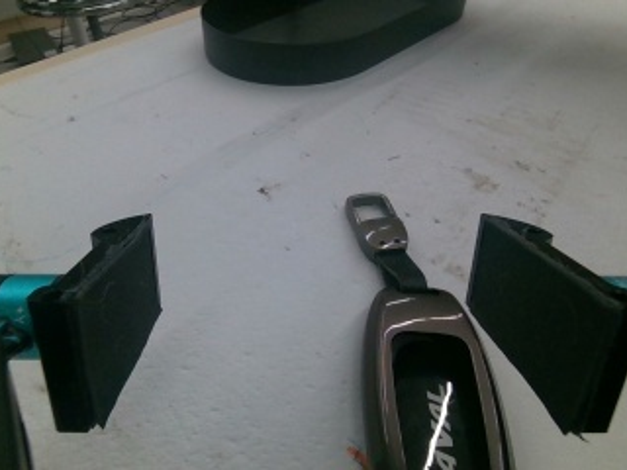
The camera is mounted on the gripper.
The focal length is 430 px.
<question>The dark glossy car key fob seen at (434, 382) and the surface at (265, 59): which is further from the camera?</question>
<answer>surface at (265, 59)</answer>
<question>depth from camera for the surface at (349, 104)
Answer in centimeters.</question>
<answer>30</answer>
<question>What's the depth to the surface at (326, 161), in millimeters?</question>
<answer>246</answer>
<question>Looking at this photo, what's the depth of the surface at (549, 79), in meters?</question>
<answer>0.34</answer>
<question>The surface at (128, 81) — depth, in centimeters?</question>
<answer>32</answer>
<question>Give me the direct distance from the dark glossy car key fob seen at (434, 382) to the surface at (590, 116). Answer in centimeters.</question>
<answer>24</answer>
